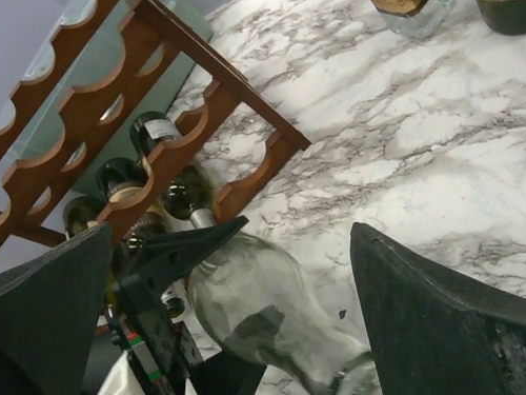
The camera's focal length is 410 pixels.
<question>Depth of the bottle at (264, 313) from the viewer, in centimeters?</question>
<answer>27.6 centimeters</answer>
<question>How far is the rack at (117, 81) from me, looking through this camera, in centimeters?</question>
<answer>37.5 centimeters</answer>
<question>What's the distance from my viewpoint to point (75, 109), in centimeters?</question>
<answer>37.2 centimeters</answer>
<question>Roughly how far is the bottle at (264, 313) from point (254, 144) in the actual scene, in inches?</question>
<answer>13.6 inches</answer>
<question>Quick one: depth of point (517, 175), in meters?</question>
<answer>0.355 meters</answer>
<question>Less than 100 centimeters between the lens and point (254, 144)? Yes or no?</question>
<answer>yes</answer>
